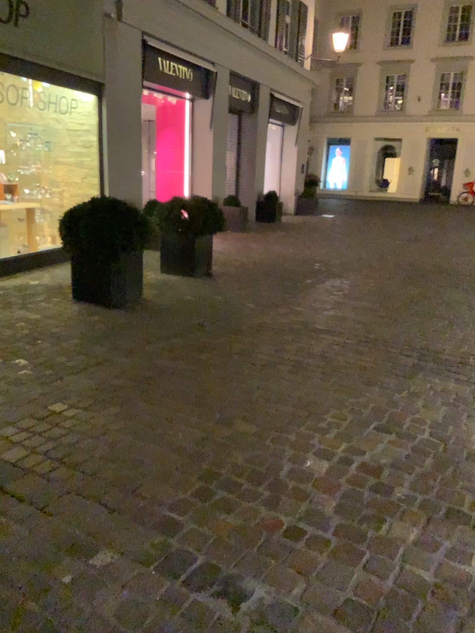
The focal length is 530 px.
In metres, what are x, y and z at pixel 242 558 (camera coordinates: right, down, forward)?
(0.02, 0.89, 1.88)

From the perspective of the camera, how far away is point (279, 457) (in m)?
2.54

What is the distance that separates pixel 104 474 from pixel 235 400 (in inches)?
39.2

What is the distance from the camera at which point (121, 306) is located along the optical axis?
16.3 feet

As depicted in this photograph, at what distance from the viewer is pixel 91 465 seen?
244 cm

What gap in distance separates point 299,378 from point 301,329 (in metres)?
1.07

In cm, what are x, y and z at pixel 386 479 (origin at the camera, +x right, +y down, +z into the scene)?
(68, 77, 239)

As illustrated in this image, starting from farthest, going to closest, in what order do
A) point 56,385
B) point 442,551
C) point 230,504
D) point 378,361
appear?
1. point 378,361
2. point 56,385
3. point 230,504
4. point 442,551

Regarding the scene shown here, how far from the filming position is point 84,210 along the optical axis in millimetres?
4938

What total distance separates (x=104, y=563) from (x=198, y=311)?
324 centimetres

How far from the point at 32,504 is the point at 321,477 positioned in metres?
1.24

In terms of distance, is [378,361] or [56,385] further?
[378,361]

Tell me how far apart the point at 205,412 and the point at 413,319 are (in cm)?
265

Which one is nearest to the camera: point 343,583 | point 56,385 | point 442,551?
point 343,583

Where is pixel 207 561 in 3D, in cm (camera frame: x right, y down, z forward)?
(-10, 89, 187)

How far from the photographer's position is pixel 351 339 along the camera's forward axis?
169 inches

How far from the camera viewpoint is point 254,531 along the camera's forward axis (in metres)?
2.02

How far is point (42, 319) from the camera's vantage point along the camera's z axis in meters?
4.53

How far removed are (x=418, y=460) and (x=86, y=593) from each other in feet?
5.30

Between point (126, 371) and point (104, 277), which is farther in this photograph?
point (104, 277)

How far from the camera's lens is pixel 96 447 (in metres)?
2.59

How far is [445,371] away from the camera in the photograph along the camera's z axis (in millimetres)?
3678

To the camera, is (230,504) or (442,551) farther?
(230,504)
